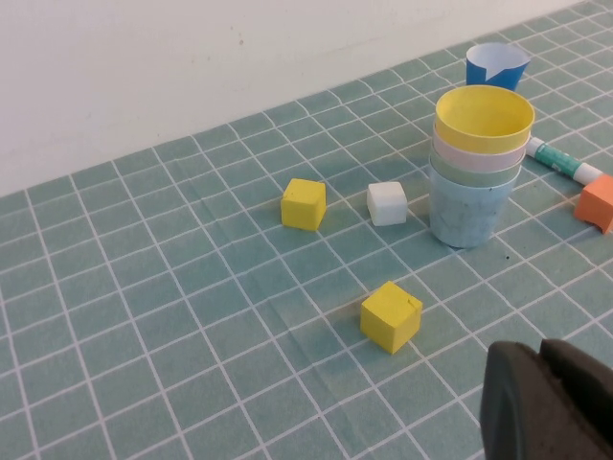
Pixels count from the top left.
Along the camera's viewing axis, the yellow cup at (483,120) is 507 millimeters out.
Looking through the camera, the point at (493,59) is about 576 millimeters away.
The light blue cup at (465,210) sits 508 millimeters from the camera.
